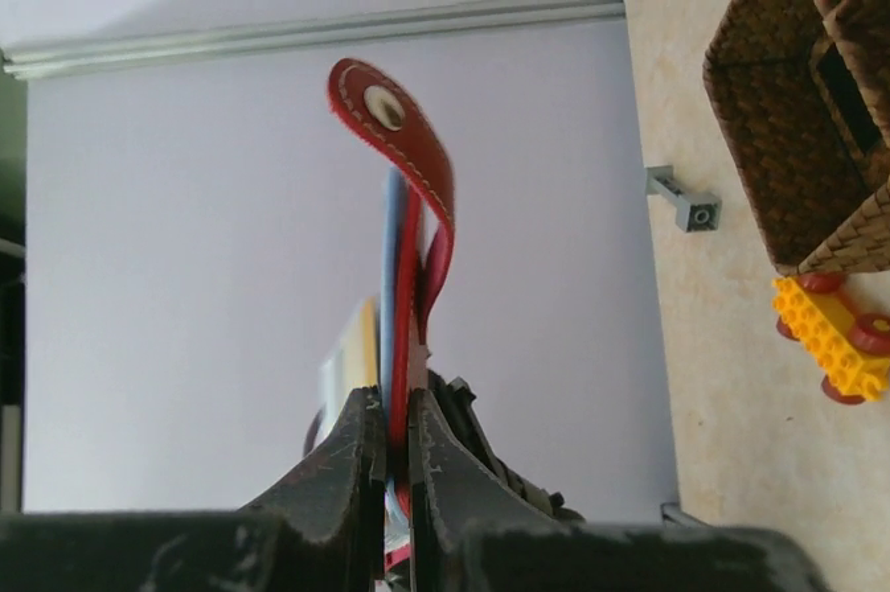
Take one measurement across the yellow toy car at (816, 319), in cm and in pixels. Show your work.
Real size ≈ 9.6 cm
Edge pixels: (775, 287), (886, 375)
Size in the image = √((886 − 775)² + (375 − 287)²) = 142 px
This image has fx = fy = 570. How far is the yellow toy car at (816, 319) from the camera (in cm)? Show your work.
Distance from the camera = focal length × real size / size in the image = 570 × 9.6 / 142 = 38.5 cm
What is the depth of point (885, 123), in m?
0.26
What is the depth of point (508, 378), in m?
0.81
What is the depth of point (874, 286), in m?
0.38
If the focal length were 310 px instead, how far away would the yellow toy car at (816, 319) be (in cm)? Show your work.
Distance from the camera = focal length × real size / size in the image = 310 × 9.6 / 142 = 21.0 cm
